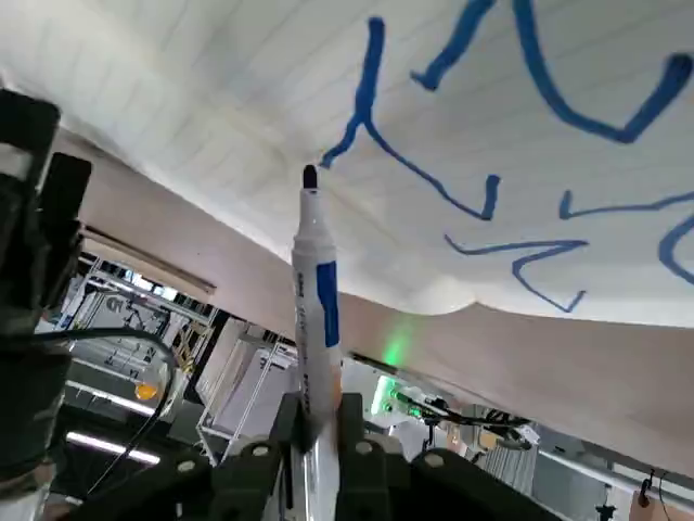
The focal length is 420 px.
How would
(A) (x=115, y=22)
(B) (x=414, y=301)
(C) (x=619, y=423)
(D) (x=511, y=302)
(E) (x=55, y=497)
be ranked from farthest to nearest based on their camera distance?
(C) (x=619, y=423)
(E) (x=55, y=497)
(B) (x=414, y=301)
(D) (x=511, y=302)
(A) (x=115, y=22)

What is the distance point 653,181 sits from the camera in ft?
0.285

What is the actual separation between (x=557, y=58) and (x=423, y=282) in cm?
13.8

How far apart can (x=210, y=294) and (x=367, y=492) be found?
2.443ft

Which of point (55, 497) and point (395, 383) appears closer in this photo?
point (55, 497)

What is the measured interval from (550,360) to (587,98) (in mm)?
259

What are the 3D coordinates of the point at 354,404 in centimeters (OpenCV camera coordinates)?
(0.2, 4.6, 13.6)

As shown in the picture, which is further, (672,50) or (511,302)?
(511,302)

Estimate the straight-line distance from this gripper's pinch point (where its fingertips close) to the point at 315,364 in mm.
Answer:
33

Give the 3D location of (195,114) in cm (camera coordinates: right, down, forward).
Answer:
(-4.9, -4.8, 13.5)

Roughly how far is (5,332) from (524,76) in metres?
0.230

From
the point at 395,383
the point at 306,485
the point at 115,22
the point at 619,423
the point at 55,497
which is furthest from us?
the point at 395,383

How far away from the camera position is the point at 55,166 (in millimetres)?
254

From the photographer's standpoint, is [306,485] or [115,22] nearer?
[115,22]

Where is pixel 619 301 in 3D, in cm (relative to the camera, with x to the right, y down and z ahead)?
(9.2, 1.3, 14.1)

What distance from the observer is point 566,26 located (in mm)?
64

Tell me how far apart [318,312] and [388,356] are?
0.573 meters

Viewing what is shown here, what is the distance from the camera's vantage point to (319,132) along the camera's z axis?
0.118 metres

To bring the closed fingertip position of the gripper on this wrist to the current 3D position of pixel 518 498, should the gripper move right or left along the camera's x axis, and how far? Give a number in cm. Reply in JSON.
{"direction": "right", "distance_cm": 4.4}

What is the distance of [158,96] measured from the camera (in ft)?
0.436

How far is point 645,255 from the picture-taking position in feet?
0.366

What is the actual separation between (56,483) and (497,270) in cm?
36.0

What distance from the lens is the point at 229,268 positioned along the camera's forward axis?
0.479 metres

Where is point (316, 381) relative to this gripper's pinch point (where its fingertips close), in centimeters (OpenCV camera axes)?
(-0.2, -1.7, -2.3)

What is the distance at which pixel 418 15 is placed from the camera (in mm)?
72

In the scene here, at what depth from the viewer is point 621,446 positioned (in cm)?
54.2

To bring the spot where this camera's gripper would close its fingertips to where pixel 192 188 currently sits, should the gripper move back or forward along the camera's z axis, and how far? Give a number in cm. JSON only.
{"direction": "forward", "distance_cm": 5.0}
